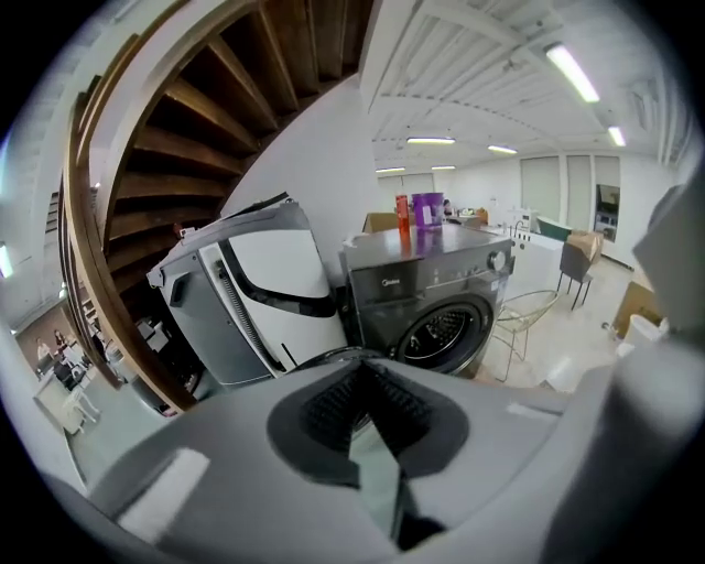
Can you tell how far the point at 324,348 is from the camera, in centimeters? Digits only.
67.1

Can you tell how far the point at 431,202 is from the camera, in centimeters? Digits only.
70.0

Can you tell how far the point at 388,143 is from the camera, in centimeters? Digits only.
324.9

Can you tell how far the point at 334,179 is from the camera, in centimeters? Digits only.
145.7

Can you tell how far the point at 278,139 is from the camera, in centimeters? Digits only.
120.5

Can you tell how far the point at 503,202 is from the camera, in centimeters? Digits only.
394.6

